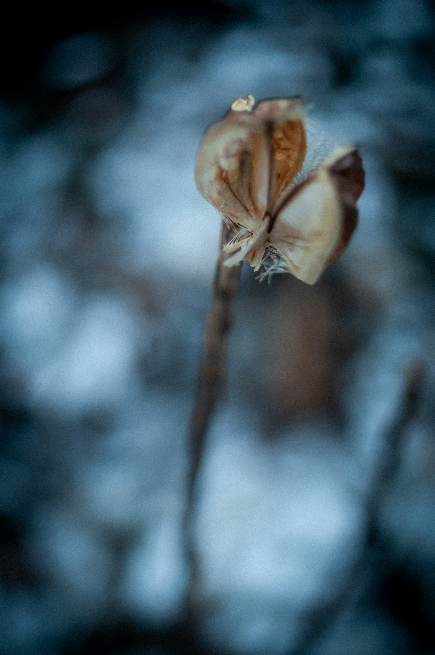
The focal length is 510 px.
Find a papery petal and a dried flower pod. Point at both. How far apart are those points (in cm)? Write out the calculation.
Papery petal: at (319, 216), depth ≈ 5.7 cm
Dried flower pod: at (279, 189), depth ≈ 6.4 cm
Gap across the image ≈ 0.6 cm
Depth gap = 6.4 - 5.7 = 0.7 cm
Distance = sqrt(gap across the image^2 + depth gap^2) = sqrt(0.6^2 + 0.7^2) = 0.9 cm
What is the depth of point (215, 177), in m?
0.062
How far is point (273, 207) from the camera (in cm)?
6.2
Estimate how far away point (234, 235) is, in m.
0.069
